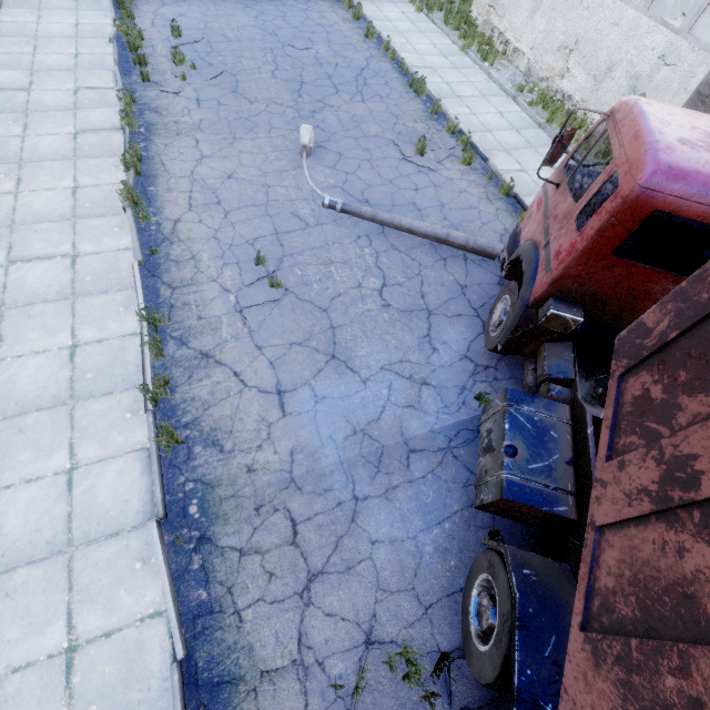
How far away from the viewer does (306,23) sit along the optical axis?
13.1 meters

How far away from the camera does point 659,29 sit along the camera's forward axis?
9500 mm

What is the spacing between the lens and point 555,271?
177 inches

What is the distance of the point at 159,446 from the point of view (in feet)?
15.3

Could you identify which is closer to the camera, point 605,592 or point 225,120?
point 605,592

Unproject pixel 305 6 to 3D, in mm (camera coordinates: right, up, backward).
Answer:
(-1946, 13752, -13992)

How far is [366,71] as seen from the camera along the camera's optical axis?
38.8 feet

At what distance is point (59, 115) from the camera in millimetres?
8477

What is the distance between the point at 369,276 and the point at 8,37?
1271 cm

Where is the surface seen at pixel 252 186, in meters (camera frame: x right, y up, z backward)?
(-2.34, 3.84, -8.10)

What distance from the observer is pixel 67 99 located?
8852 mm

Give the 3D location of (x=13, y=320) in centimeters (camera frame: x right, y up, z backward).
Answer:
(-547, 56, -570)

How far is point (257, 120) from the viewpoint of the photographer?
9.50 m

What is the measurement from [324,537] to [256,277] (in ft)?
15.2

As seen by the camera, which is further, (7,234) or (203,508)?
(7,234)

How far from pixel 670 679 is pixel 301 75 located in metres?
14.3

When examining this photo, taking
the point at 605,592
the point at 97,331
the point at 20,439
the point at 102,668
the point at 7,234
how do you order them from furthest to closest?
1. the point at 7,234
2. the point at 97,331
3. the point at 20,439
4. the point at 102,668
5. the point at 605,592

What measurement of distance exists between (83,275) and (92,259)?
0.41 metres

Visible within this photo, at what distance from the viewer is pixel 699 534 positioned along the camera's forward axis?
6.03ft

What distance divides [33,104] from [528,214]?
38.0 ft

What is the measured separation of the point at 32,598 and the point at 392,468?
4.52 metres

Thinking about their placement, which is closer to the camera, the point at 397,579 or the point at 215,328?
the point at 397,579

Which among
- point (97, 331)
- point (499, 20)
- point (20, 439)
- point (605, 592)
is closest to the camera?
point (605, 592)
